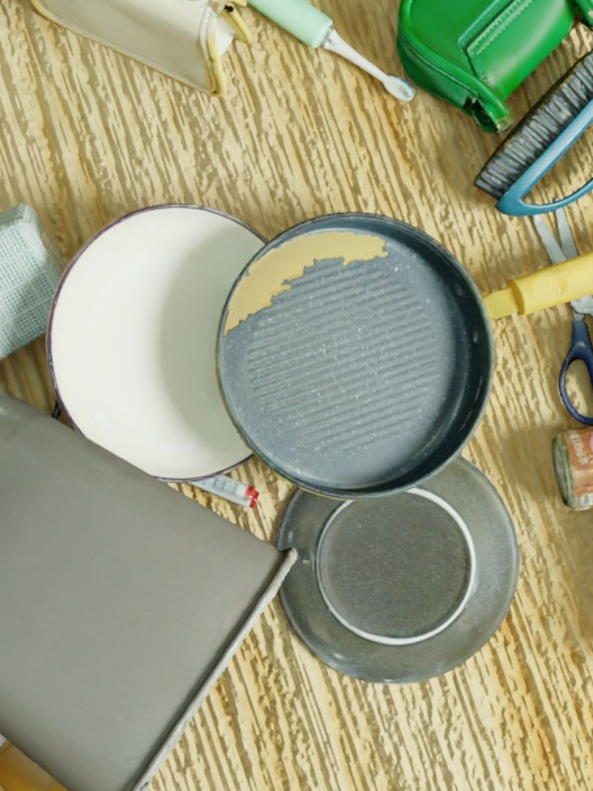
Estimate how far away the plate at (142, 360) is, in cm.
83.8
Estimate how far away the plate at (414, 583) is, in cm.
85.9
